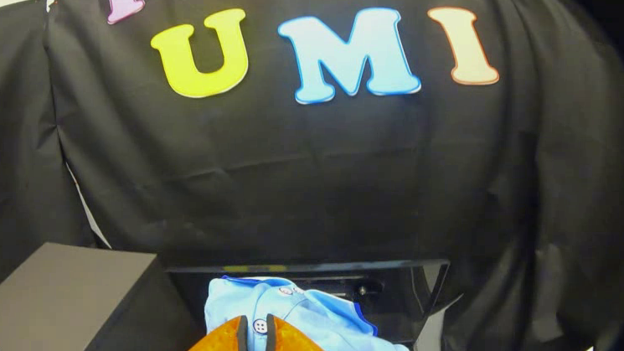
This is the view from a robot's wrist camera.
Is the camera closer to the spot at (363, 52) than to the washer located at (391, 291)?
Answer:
No
